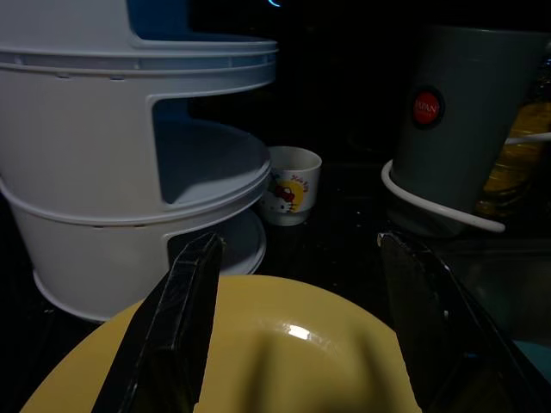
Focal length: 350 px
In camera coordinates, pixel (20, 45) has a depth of 19.1 centimeters.
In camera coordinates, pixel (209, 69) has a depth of 22.6 centimeters.
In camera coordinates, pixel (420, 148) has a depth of 40.7 centimeters.
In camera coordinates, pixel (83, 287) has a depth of 27.7 centimeters.
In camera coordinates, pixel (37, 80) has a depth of 20.0 centimeters.
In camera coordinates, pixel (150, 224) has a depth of 24.9 centimeters.
